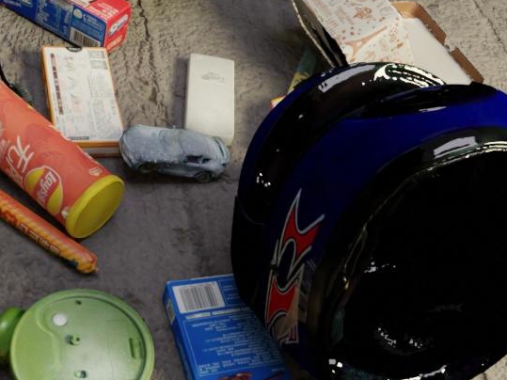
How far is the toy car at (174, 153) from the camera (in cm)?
90.0
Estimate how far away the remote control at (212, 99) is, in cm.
99.0
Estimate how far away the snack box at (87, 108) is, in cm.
94.7
